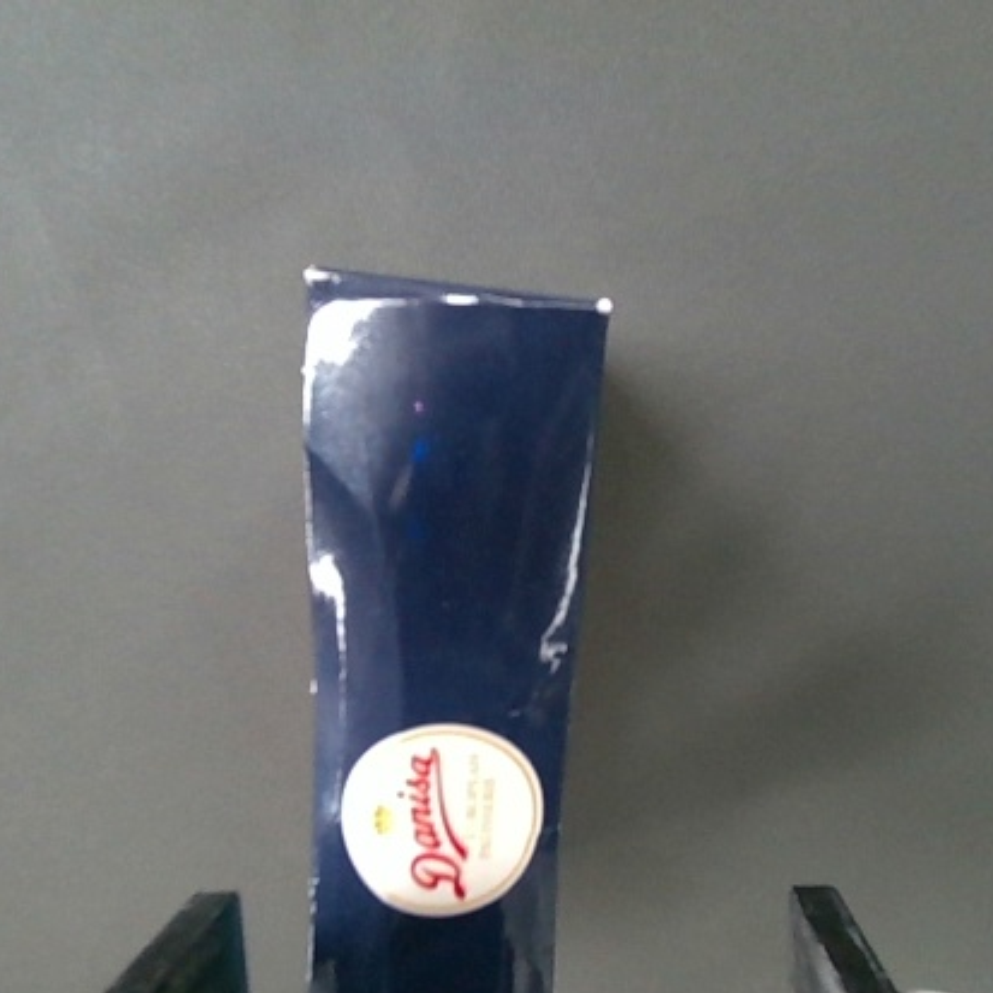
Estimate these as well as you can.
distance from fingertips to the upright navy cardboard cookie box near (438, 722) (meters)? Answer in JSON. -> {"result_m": 0.048}
